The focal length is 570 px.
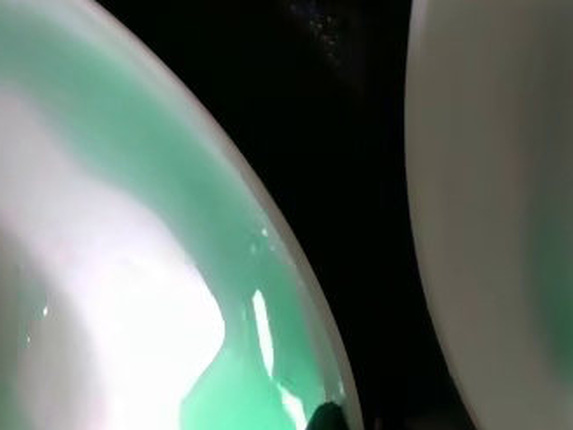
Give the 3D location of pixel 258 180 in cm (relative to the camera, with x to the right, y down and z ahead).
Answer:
(-0.4, -0.5, 8.6)

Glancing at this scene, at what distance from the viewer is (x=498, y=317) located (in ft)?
0.259

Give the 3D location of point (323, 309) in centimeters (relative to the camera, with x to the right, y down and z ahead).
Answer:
(0.6, 1.5, 8.8)

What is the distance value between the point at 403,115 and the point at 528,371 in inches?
1.69

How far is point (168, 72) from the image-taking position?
8.5cm

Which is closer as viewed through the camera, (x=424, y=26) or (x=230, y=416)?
(x=424, y=26)

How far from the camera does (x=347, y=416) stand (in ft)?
0.275

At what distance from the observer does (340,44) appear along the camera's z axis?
8.2 cm

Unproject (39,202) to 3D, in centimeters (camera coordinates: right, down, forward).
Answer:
(-4.0, -0.2, 9.6)

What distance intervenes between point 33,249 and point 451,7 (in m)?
0.077

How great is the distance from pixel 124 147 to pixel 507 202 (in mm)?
57

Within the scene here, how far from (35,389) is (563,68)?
0.104 metres

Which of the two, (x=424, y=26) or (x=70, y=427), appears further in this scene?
(x=70, y=427)

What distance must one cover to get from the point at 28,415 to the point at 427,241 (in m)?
0.084

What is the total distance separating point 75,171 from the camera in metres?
0.093

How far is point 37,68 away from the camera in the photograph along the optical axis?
0.291 ft

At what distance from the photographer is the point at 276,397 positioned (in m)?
0.095

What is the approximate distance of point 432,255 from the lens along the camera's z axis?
0.246 ft

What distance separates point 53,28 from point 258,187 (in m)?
0.037

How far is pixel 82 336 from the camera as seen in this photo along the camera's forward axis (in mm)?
103
